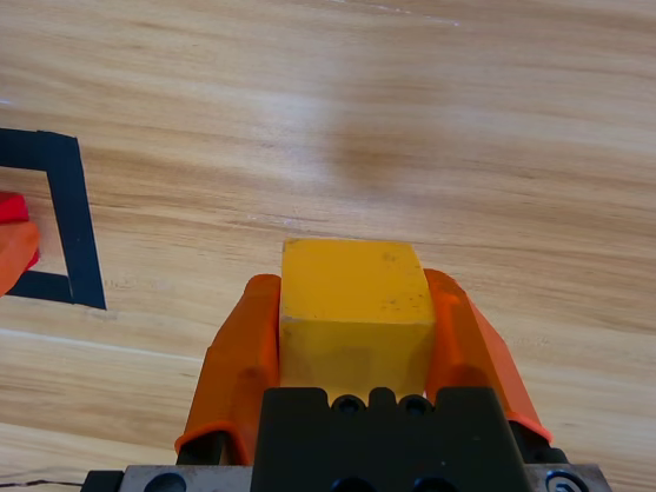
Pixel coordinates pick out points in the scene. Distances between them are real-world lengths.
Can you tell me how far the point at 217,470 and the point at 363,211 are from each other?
6.21 inches

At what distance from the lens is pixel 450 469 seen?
0.229ft

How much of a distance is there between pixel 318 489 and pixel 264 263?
0.180 metres

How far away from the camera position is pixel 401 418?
3.12 inches

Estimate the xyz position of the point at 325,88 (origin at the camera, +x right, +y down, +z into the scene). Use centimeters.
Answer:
(-0.1, -6.7, 19.9)

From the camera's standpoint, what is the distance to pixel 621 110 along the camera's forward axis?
0.189m

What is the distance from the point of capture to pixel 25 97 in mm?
215

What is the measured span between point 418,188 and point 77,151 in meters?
0.166

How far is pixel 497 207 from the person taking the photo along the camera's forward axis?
215 mm

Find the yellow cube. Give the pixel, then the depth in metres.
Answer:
(355, 305), 0.127 metres

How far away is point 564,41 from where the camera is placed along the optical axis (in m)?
0.180

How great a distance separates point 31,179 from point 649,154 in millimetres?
291

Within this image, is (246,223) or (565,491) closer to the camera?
(565,491)

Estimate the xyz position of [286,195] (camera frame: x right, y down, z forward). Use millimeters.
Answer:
(-20, -24, 223)

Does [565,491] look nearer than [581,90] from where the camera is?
Yes

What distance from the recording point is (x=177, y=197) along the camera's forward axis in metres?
0.230

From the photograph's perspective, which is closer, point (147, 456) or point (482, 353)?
point (482, 353)

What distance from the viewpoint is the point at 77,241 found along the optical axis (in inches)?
9.82
